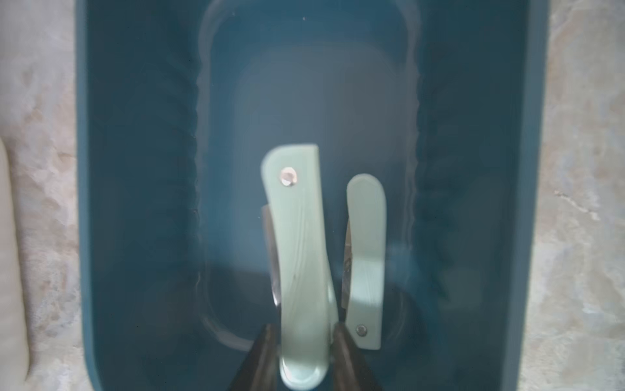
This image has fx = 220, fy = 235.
<question>In this image, which is closer: the blue box at (135, 170) or point (52, 92)?
(A) point (52, 92)
(B) the blue box at (135, 170)</question>
<answer>B</answer>
<question>Tell me whether point (479, 31) is closer to the camera than point (194, 264).
(A) Yes
(B) No</question>
<answer>A</answer>
<question>How far away does point (395, 177) sit from the point where this was shot?
(A) 13.3cm
(B) 24.0cm
(C) 43.3cm</question>
<answer>A</answer>
